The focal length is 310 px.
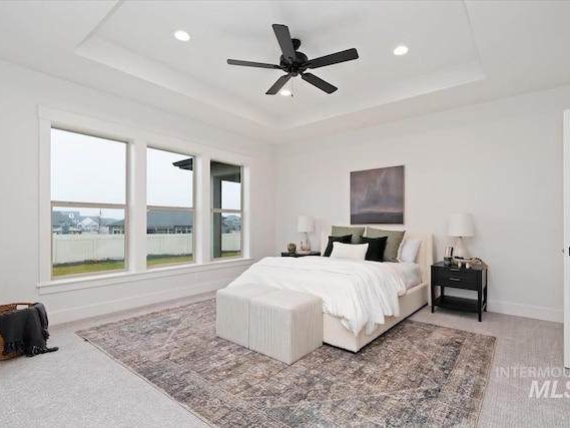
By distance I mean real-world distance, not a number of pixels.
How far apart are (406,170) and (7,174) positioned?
5.04m

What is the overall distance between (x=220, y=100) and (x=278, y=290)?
292 centimetres

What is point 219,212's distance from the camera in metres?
5.79

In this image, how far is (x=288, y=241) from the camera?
6.45 m

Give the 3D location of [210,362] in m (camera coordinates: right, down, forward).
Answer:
(-0.62, 1.25, 2.67)

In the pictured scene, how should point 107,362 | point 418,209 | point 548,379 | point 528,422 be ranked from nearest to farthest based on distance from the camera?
point 528,422 < point 548,379 < point 107,362 < point 418,209

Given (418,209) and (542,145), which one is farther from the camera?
(418,209)

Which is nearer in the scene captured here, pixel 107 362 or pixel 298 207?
pixel 107 362

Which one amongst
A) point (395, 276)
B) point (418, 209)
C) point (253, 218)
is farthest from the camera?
point (253, 218)

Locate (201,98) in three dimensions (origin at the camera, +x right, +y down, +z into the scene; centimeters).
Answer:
(-113, -158, 433)

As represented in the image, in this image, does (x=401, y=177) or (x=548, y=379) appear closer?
(x=548, y=379)

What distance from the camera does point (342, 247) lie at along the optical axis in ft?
15.0

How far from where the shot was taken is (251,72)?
3920 mm

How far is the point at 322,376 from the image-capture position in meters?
2.38

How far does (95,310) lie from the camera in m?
4.03

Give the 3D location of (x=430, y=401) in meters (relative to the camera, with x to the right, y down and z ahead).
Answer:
(0.96, 1.24, 2.02)

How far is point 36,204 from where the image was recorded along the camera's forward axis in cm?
363

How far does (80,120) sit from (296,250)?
382cm

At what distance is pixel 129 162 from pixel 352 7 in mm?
3525

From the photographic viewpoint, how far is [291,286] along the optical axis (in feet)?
10.9

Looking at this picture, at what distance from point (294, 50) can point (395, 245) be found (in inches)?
116

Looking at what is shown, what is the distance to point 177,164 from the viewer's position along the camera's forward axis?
5.20 metres

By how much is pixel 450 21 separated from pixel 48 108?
436 cm
